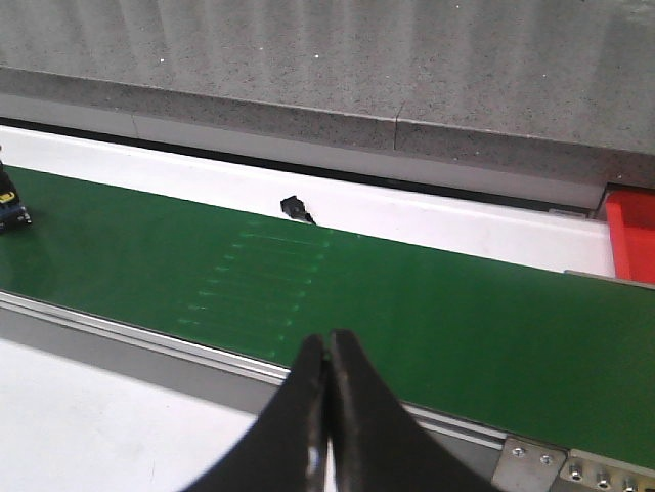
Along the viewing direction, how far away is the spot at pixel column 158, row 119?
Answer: I'd say 66.2 centimeters.
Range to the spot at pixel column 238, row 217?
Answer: The spot at pixel column 238, row 217 sits about 45.9 centimeters away.
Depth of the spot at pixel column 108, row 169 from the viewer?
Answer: The camera is 66.0 centimeters from the spot at pixel column 108, row 169.
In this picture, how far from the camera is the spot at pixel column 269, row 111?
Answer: 58.6 centimeters.
